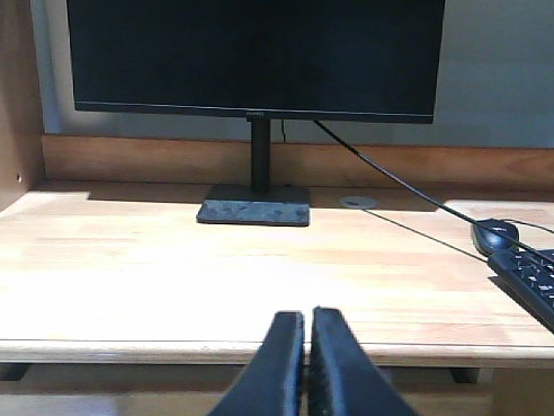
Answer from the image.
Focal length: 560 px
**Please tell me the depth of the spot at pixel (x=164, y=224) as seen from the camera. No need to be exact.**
0.85 m

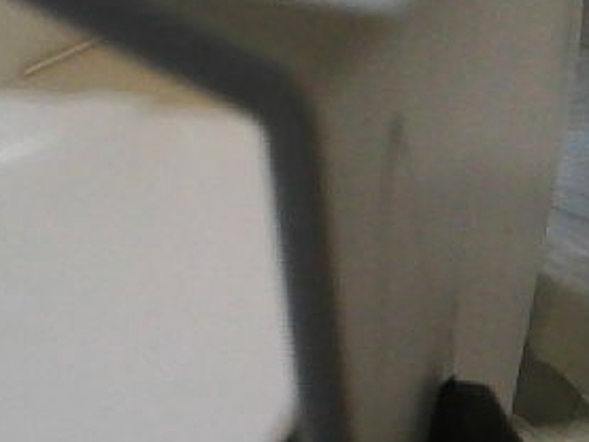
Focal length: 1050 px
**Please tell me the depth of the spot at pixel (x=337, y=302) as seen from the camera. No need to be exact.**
0.07 m

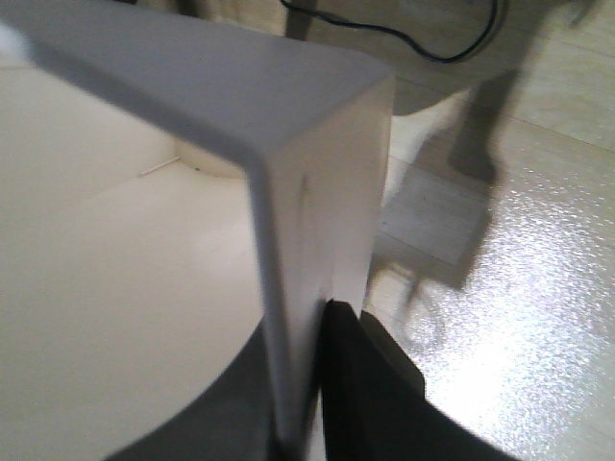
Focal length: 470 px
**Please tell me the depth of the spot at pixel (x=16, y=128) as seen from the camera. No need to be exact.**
0.34 m

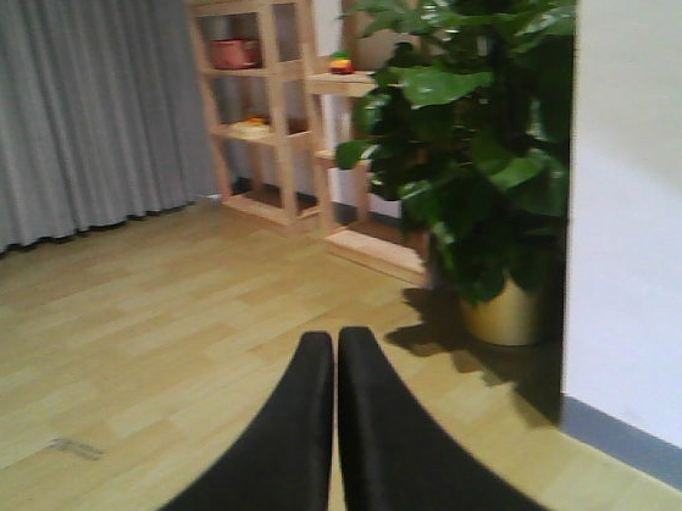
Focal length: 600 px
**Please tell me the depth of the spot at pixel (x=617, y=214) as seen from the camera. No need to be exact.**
1.28 m

